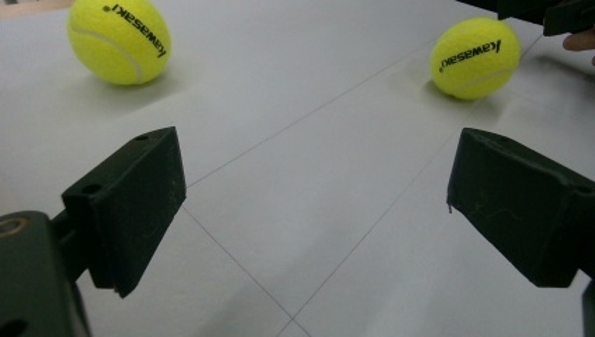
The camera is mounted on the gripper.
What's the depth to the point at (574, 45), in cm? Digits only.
32.8
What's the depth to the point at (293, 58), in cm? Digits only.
29.8
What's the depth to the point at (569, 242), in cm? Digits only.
6.3
